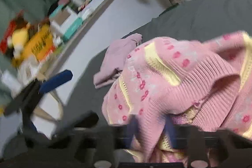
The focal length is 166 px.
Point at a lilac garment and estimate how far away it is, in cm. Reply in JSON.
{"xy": [119, 56], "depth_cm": 43.2}
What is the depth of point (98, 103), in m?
0.44
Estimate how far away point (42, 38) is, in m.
0.91
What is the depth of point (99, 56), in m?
0.71
